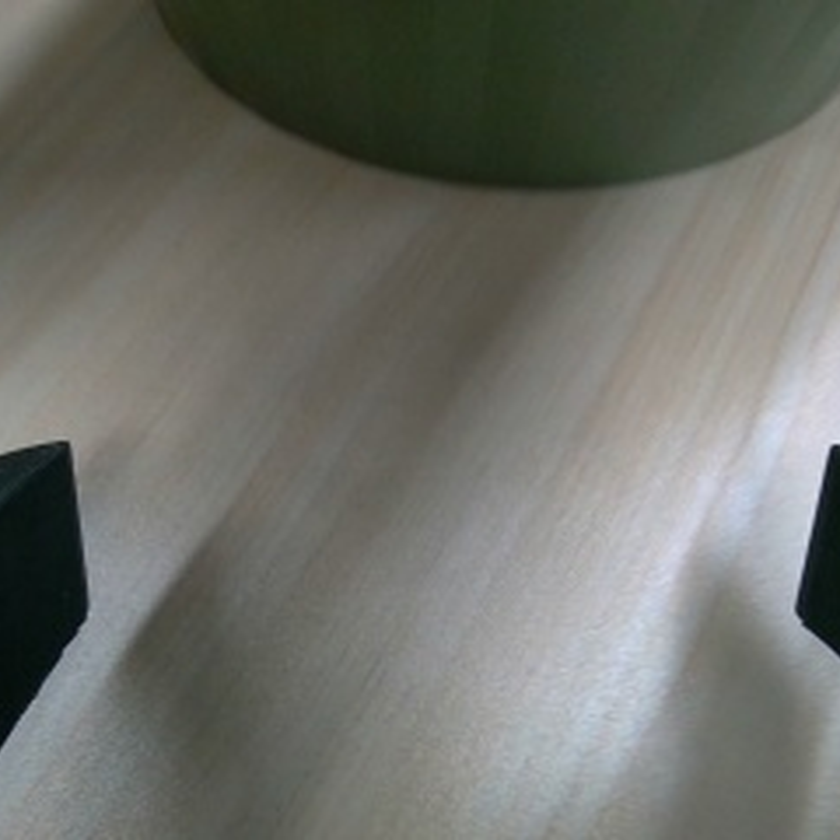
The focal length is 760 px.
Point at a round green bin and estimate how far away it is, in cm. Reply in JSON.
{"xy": [526, 89], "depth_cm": 10.9}
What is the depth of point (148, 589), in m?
0.108
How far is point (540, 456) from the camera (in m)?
0.115
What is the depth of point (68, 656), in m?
0.105
